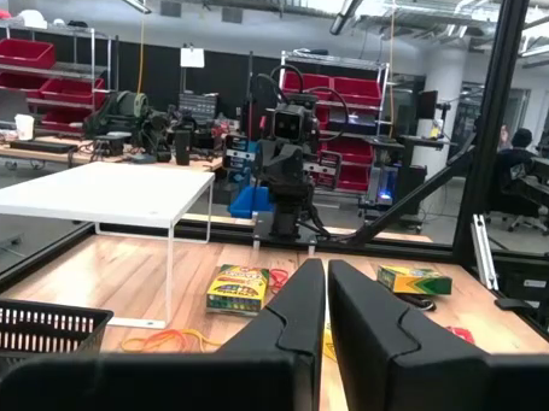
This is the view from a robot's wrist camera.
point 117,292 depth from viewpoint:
542 mm
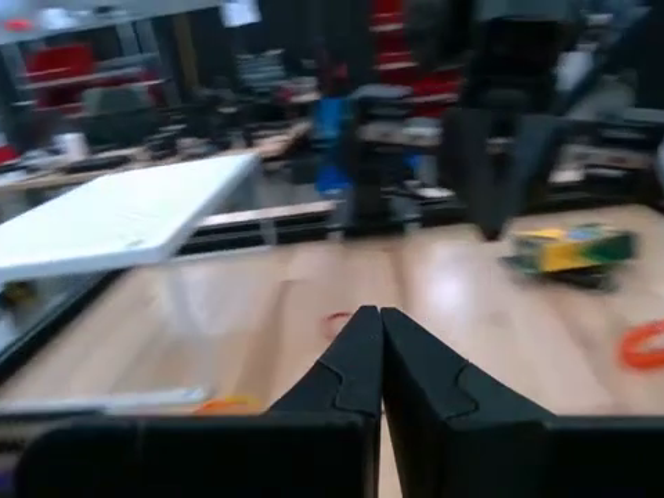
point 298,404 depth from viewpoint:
62 mm
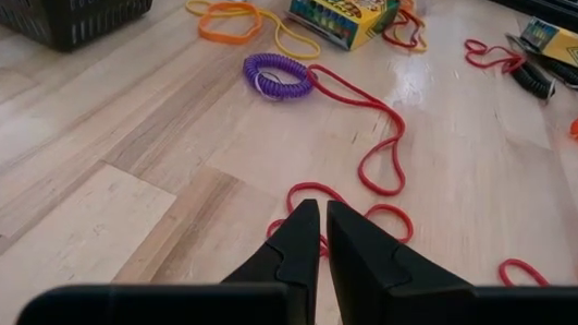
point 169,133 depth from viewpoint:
204 mm
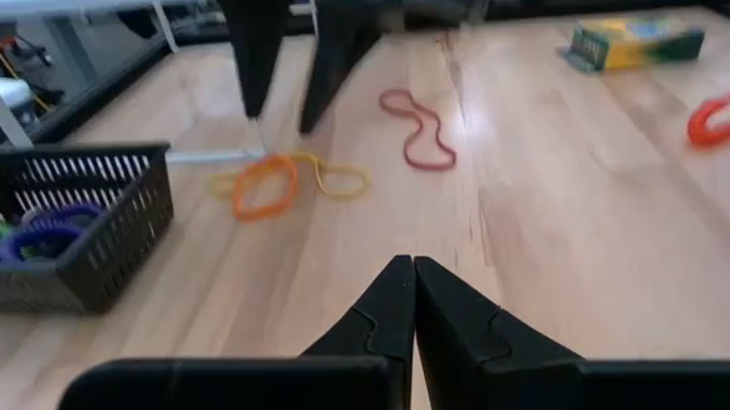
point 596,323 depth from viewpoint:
199 mm
